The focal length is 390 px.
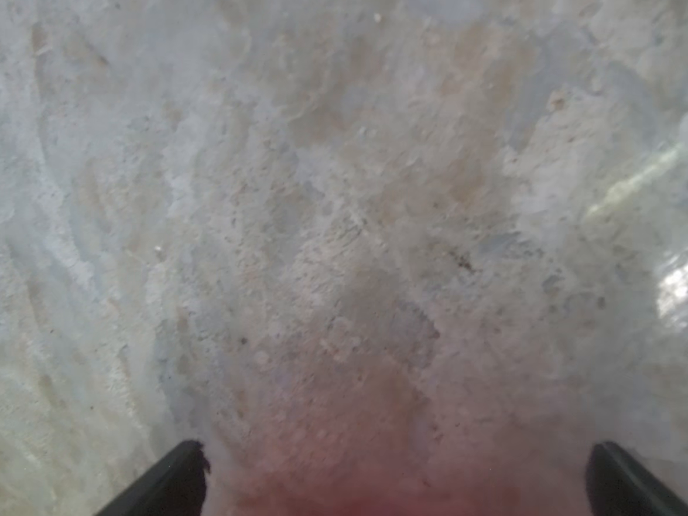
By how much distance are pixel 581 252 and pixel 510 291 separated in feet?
0.06

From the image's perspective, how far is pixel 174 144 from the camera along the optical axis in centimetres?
12.5

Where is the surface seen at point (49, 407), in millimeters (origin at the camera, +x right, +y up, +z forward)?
(-128, -61, 199)

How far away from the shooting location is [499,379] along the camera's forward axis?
106mm

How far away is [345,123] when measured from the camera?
0.10 metres

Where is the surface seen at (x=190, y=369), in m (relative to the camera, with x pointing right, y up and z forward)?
(-0.054, -0.037, 0.155)

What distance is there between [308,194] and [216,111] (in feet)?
0.11

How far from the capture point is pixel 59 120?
0.461 feet

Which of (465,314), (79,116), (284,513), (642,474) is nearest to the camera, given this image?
(642,474)

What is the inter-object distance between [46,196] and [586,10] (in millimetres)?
175

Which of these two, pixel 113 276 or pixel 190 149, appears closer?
pixel 190 149

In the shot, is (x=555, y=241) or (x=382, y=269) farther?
(x=382, y=269)

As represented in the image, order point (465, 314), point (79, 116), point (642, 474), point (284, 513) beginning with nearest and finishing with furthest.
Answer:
point (642, 474)
point (465, 314)
point (79, 116)
point (284, 513)

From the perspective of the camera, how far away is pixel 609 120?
0.250 ft

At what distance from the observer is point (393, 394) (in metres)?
0.12

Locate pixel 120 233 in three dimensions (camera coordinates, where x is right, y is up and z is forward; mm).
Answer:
(-74, 8, 146)

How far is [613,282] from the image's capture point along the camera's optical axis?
86 mm

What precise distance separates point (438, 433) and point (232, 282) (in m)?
0.08

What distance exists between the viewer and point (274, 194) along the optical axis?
116mm

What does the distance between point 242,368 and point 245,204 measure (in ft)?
0.18

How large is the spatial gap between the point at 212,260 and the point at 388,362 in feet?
0.21

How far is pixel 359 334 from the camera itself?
0.395 feet

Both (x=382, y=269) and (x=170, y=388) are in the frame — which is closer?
(x=382, y=269)
